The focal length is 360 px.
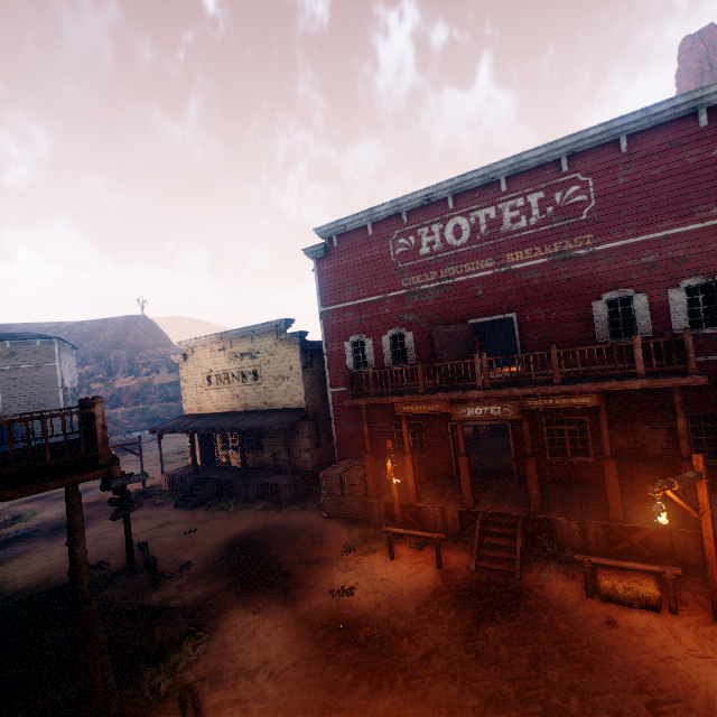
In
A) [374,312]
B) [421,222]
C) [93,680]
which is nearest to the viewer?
[93,680]

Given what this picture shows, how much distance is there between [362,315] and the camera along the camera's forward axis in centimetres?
1669

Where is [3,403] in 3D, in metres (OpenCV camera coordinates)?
(-27.00, 3.45, 27.30)

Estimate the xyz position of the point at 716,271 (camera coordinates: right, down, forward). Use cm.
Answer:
(1066, -258, 1067)

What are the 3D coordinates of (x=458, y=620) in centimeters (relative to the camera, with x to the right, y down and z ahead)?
(228, 595, 815)

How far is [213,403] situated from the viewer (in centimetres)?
2194

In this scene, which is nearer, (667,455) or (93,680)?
(93,680)

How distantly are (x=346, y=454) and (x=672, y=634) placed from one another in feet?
40.5

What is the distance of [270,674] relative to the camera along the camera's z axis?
7.28 m

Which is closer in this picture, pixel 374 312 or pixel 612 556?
pixel 612 556

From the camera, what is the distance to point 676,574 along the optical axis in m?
7.63

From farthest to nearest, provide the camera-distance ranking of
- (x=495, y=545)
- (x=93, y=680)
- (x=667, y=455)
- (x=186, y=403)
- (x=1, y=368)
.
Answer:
(x=1, y=368), (x=186, y=403), (x=667, y=455), (x=495, y=545), (x=93, y=680)

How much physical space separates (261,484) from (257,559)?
20.1ft

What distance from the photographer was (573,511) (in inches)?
418

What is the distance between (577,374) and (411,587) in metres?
7.29

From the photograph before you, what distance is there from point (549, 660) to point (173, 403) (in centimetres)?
5308

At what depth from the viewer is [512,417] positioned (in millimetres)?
10570

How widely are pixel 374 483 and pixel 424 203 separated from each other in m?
11.5

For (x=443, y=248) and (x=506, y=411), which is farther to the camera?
(x=443, y=248)

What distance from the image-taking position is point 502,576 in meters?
9.57

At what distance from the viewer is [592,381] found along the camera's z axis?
9.54m

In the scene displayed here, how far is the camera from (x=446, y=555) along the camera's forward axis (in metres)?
10.9

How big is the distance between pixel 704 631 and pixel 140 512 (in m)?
21.1
